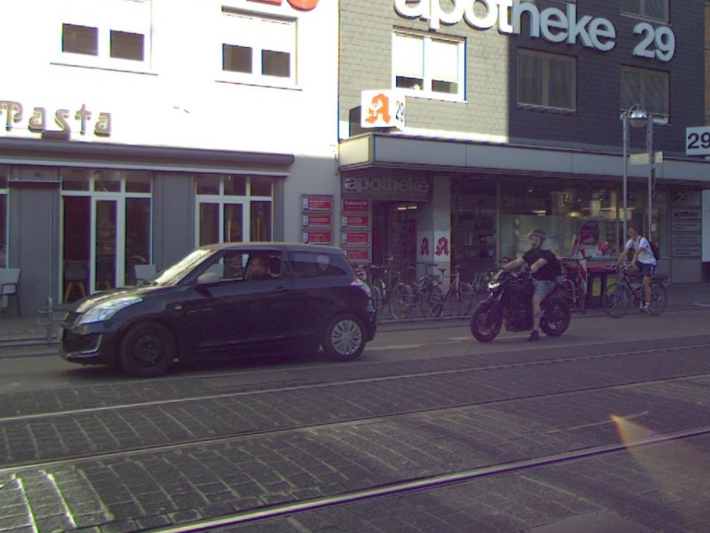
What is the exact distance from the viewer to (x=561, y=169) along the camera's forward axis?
19207mm

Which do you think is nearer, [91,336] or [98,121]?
[91,336]

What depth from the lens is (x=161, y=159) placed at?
631 inches

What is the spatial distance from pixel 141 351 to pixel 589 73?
675 inches

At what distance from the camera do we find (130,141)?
15.6 meters

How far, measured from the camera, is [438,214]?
1935 centimetres

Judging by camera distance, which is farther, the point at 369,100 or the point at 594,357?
the point at 369,100

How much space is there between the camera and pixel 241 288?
9002 millimetres

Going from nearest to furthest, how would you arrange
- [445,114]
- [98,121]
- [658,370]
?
1. [658,370]
2. [98,121]
3. [445,114]

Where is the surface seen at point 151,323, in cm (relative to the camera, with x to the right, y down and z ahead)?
(-224, 59, 859)

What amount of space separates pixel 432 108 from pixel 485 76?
1.98 m

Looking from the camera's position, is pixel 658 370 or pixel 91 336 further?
pixel 91 336

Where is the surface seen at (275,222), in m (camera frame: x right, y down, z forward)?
(-1.77, -0.97, 17.26)

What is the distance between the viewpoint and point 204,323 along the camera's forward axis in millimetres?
8786

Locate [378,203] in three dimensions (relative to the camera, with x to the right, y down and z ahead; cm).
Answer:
(67, -173, 2149)

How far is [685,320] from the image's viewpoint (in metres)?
13.1

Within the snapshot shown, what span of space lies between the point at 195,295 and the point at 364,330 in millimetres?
2247

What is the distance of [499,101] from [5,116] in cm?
1190

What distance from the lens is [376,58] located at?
18.2m

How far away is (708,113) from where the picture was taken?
79.2 ft

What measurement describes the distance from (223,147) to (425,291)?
214 inches

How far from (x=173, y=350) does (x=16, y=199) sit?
25.8ft

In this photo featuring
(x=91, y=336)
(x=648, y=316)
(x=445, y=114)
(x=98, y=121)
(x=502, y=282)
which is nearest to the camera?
(x=91, y=336)
